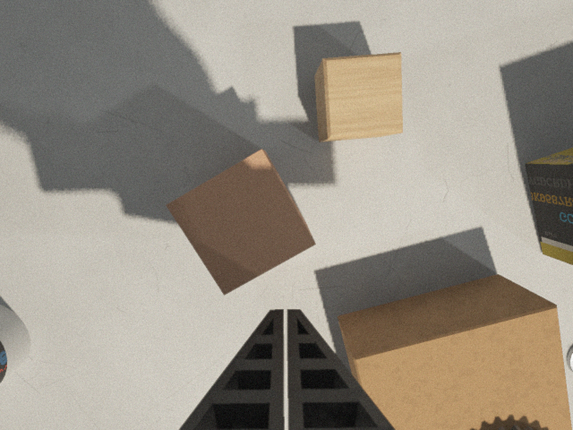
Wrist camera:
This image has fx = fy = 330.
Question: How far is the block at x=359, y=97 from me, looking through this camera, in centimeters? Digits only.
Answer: 12.4

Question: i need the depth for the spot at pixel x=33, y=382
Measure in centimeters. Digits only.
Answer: 17.2

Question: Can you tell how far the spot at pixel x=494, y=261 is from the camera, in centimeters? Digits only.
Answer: 16.8

